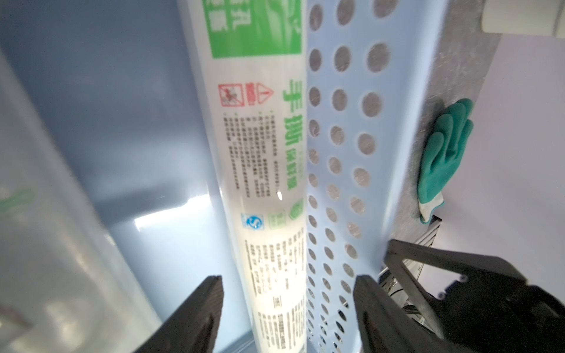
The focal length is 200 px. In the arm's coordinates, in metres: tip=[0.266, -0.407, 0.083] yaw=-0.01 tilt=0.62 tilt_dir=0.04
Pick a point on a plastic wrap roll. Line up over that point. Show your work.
Plastic wrap roll: pixel (246, 38)
Spot straight below the gripper: (271, 268)
Offset right in the image ≈ -0.005 m
Offset up in the image ≈ 0.096 m
Image right, in the arm's axes = (cos(yaw), sin(yaw)) = (cos(-0.01), sin(-0.01)) = (1.000, -0.010)
Image up, in the arm's axes = (-sin(yaw), cos(yaw)) = (0.010, 1.000)
Move = offset right · image right + offset up · image up = -0.005 · (1.000, -0.010) + 0.096 · (0.010, 1.000) = (-0.004, 0.096) m
Goal = tip + move = (0.266, -0.407) + (-0.004, 0.096) = (0.262, -0.311) m
Distance to move = √((-0.004)² + 0.096²) = 0.096 m
Lined up before moving (within 0.02 m)? 0.096 ≥ 0.02, so no
